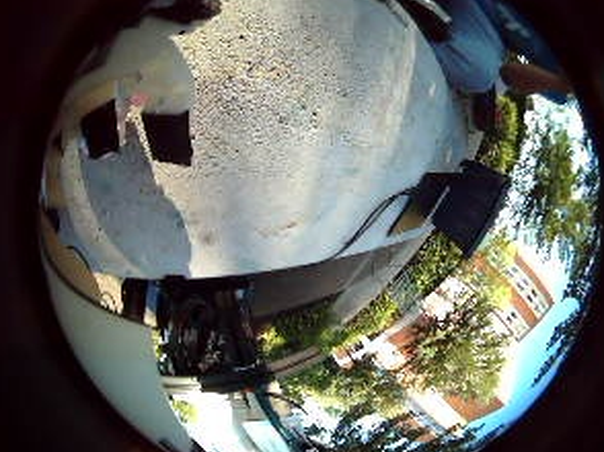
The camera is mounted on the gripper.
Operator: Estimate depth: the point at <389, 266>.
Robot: About 2776 mm
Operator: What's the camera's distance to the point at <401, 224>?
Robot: About 464 mm
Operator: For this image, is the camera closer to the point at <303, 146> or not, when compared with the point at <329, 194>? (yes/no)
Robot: Yes
